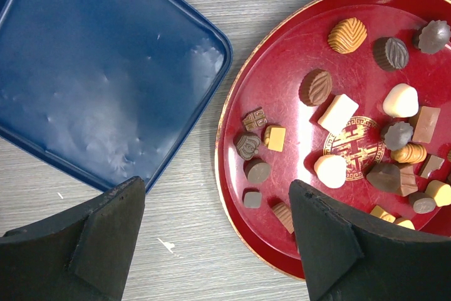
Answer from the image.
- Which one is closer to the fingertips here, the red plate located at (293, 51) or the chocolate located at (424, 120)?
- the red plate
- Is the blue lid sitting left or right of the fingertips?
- left
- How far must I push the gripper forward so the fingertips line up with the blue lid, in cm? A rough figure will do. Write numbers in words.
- thirteen centimetres
